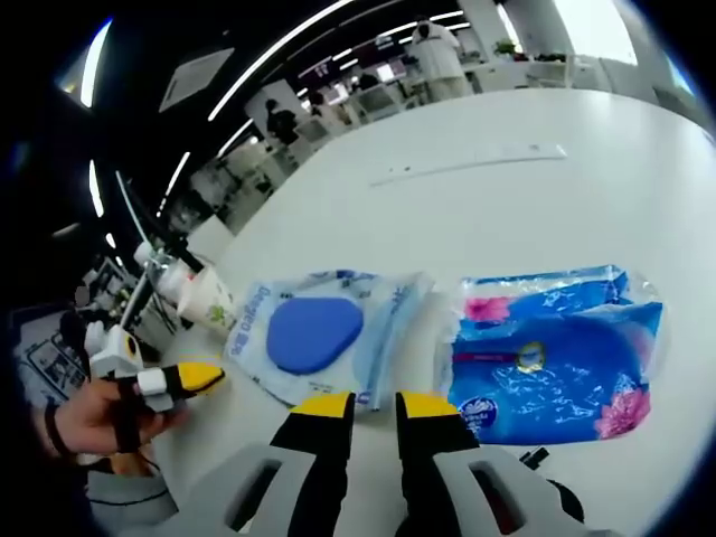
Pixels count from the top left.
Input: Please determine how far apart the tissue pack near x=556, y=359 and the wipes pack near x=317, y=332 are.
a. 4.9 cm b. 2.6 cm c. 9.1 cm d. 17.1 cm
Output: d
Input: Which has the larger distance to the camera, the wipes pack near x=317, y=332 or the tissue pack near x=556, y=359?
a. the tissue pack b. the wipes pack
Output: b
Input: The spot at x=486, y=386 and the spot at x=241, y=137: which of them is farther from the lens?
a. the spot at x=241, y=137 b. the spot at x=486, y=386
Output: a
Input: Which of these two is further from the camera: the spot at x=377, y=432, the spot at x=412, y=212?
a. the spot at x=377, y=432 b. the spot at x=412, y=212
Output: b
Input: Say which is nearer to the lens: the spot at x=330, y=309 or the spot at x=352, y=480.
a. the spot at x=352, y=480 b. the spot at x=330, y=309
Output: a
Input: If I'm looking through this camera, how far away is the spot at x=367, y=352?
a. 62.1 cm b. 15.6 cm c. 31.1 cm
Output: b
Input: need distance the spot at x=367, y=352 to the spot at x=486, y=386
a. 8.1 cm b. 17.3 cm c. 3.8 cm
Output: a
